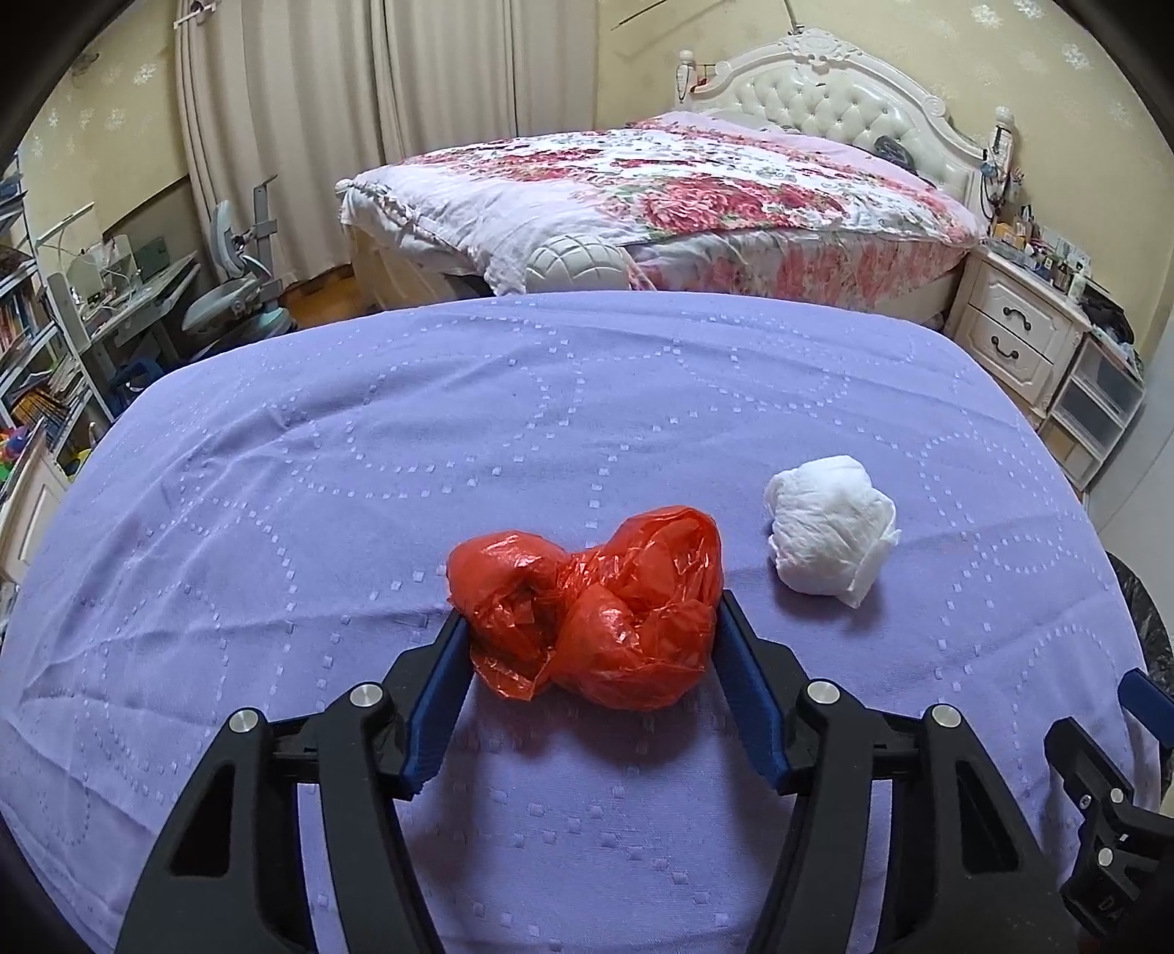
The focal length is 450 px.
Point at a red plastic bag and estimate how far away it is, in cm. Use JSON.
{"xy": [613, 624], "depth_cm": 9.2}
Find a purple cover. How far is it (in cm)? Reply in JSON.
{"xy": [250, 544], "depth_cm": 15.2}
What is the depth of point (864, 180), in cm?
95.3
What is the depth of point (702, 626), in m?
0.095
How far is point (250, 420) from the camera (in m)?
0.203
